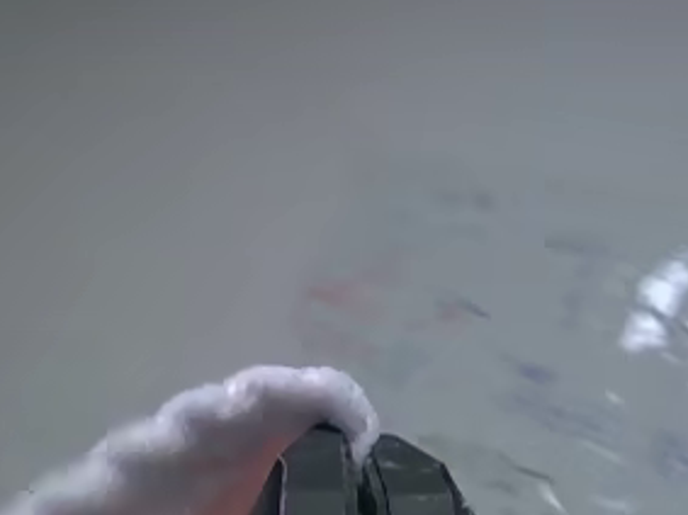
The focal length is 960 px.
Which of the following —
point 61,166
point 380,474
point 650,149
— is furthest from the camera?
point 61,166

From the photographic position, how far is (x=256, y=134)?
1.837m

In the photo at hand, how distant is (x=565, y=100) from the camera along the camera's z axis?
5.341 feet

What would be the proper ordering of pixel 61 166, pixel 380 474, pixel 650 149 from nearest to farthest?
pixel 380 474 < pixel 650 149 < pixel 61 166

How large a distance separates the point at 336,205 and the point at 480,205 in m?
0.252

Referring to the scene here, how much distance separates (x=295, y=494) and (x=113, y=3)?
2.214 metres

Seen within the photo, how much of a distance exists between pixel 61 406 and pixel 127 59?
0.786m

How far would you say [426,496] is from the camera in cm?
10.5

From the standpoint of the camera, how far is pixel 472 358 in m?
1.463

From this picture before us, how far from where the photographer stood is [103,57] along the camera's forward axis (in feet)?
6.925

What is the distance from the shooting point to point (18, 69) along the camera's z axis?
220.1 centimetres

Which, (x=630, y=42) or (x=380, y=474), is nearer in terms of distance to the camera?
(x=380, y=474)

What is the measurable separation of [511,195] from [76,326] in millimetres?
828

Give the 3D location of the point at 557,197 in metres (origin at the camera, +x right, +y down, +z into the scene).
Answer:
(0.326, -0.087, 1.545)

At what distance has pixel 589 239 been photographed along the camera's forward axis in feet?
4.899

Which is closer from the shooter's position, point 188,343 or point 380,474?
point 380,474

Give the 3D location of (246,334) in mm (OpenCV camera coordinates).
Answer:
(-168, 133, 1633)

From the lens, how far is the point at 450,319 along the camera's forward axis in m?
1.509

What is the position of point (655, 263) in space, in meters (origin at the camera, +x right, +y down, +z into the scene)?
(0.445, 0.014, 1.441)

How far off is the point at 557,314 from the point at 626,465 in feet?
0.814

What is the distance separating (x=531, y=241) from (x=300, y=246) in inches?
15.51

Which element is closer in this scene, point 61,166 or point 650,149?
point 650,149

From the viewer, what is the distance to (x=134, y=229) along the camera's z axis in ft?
6.034
